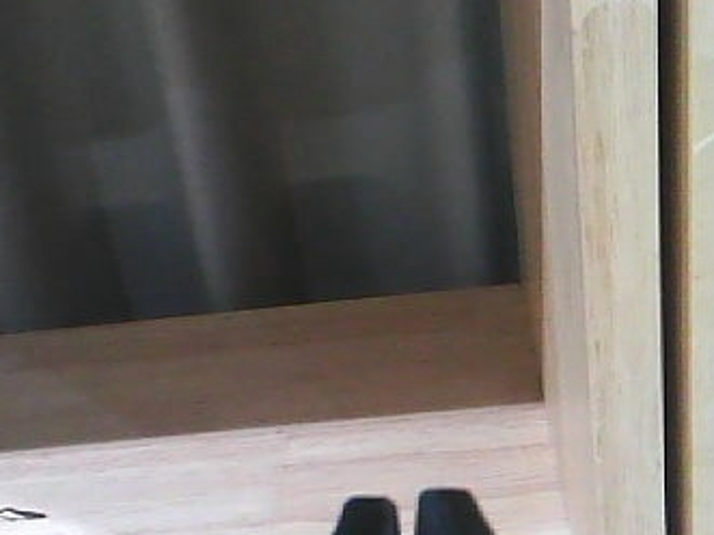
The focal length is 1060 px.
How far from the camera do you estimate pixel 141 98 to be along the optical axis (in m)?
0.627

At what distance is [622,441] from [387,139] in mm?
402

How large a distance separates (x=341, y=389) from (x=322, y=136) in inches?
7.80

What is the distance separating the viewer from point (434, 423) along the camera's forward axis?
0.453 m

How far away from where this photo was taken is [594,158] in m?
0.233

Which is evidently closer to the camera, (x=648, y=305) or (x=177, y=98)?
(x=648, y=305)

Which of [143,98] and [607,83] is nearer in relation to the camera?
[607,83]

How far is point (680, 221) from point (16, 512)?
1.013 feet

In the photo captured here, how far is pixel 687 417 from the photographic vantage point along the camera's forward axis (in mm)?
251

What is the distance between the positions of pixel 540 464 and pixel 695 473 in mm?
158

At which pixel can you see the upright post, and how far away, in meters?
(648, 262), 0.240 meters

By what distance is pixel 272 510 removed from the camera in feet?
1.342

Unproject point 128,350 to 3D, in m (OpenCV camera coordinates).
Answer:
(-0.122, 0.045, 0.578)

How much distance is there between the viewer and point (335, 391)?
0.492 meters

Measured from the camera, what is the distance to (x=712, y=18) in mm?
217

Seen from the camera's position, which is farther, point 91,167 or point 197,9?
point 91,167

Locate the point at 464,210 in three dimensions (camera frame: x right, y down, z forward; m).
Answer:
(0.065, -0.034, 0.642)

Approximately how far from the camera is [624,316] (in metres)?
0.244
